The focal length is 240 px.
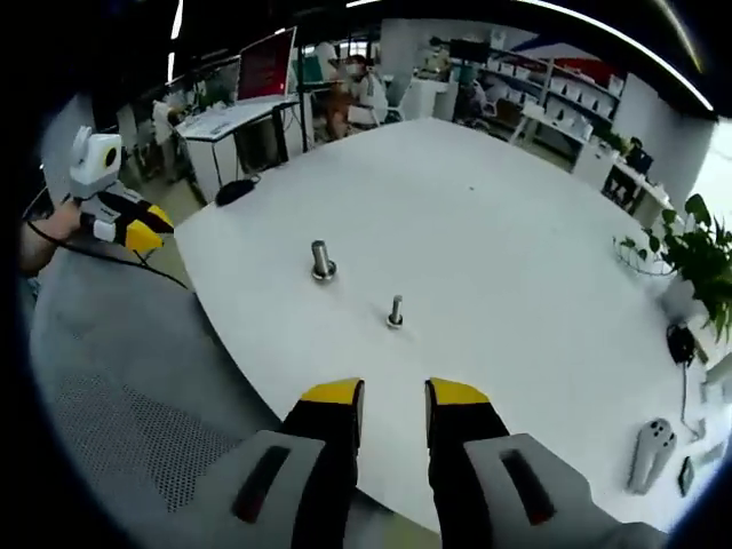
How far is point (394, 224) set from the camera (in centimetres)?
43.9

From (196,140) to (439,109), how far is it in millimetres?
4069

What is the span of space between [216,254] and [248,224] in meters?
0.09

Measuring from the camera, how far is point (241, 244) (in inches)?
15.78

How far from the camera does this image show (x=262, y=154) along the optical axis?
1956 millimetres

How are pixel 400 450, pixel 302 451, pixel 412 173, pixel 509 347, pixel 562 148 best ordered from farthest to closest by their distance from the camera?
pixel 562 148
pixel 412 173
pixel 509 347
pixel 400 450
pixel 302 451

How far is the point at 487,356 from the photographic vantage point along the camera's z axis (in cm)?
28.0

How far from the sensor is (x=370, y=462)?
19.9 centimetres

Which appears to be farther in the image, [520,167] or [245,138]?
[245,138]

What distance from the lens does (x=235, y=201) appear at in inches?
19.61

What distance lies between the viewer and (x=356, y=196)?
0.50 metres

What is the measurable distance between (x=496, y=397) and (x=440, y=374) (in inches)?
3.12

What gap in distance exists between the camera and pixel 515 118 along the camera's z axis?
12.454ft

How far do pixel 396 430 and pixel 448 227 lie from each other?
357mm

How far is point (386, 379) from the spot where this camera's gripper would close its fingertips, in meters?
0.15

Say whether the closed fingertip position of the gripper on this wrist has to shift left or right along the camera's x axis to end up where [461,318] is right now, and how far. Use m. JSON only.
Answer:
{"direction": "right", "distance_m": 0.096}

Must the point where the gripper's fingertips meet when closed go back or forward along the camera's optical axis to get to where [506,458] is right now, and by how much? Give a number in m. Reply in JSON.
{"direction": "back", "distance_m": 0.081}

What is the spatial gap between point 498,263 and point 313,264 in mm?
302

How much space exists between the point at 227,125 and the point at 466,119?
4.46 metres

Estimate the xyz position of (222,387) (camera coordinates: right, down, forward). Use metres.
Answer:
(-0.205, 0.144, 0.234)

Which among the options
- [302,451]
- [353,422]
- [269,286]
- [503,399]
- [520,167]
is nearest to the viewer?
[302,451]

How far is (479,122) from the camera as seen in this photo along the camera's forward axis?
3.80 m

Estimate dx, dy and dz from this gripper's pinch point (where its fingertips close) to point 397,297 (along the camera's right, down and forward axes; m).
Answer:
(0.005, -0.029, 0.141)

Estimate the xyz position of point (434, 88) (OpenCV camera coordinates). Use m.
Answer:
(0.818, -2.980, 2.973)

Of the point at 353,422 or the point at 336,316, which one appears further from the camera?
the point at 336,316

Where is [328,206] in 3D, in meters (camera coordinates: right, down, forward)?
(-0.111, -0.140, 0.474)

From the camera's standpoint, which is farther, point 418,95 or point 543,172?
point 418,95
